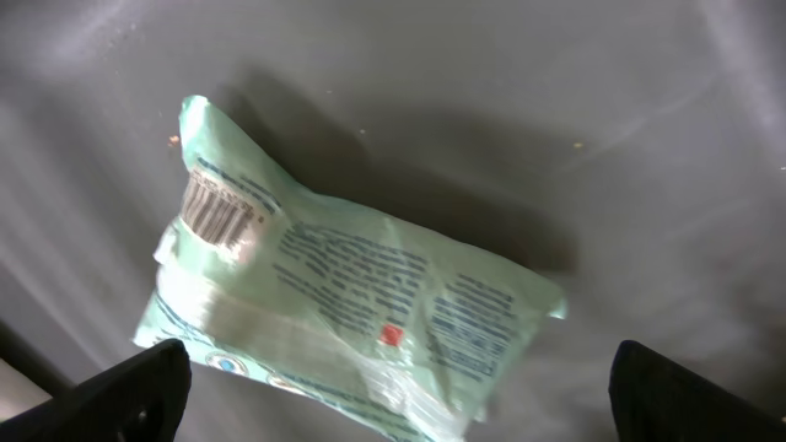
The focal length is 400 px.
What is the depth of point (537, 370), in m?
0.146
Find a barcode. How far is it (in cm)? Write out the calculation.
Pixel: (216, 214)
Opposite edges: (185, 194), (241, 231)
Apparent size = sqrt((241 - 185)^2 + (231 - 194)^2) = 67 px
Actual size ≈ 1.9 cm
Distance = focal length * actual size / apparent size = 400 * 1.9 / 67 = 11.3 cm
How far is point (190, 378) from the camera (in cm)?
8.9
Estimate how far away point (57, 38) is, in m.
0.128
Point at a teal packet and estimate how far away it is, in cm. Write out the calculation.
Pixel: (321, 298)
Opposite edges: (172, 221), (492, 391)
Apparent size = sqrt((492 - 172)^2 + (391 - 221)^2) = 362 px
Actual size ≈ 10.3 cm
Distance = focal length * actual size / apparent size = 400 * 10.3 / 362 = 11.4 cm
